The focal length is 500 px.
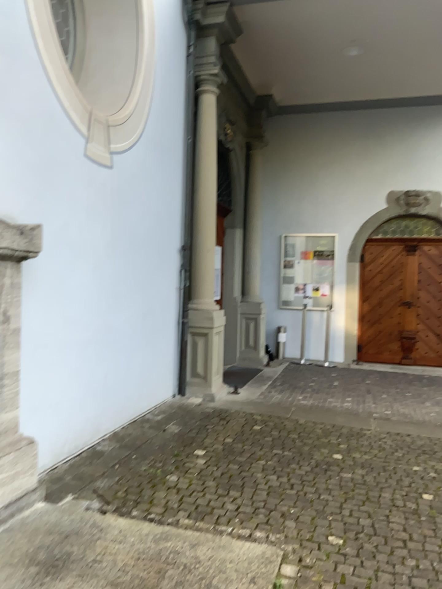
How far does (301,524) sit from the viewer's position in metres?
2.87

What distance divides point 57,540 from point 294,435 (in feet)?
8.53

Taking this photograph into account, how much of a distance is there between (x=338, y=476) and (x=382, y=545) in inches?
39.4

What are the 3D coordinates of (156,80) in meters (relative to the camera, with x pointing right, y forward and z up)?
(-0.63, 4.95, 2.08)

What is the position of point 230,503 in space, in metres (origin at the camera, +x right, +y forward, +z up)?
(0.06, 3.08, -1.34)

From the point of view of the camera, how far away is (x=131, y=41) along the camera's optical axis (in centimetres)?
461

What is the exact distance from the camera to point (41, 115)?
3.18 m

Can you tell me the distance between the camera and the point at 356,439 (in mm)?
4582

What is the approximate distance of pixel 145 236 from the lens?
4855 mm

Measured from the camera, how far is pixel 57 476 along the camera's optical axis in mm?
3289

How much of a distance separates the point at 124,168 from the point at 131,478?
2564mm

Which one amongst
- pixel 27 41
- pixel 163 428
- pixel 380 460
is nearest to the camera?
pixel 27 41

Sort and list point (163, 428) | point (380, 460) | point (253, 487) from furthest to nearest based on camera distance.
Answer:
1. point (163, 428)
2. point (380, 460)
3. point (253, 487)

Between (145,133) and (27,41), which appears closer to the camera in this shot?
(27,41)

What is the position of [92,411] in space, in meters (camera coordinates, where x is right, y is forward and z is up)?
(-1.02, 3.96, -0.99)

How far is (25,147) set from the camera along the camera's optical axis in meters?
3.04

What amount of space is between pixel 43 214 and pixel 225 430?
8.52 feet

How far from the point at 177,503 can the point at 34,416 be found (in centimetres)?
106

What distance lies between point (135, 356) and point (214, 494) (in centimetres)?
193

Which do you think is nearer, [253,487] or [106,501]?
[106,501]

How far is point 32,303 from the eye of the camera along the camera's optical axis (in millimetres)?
3121

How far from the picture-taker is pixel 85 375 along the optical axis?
3834 millimetres
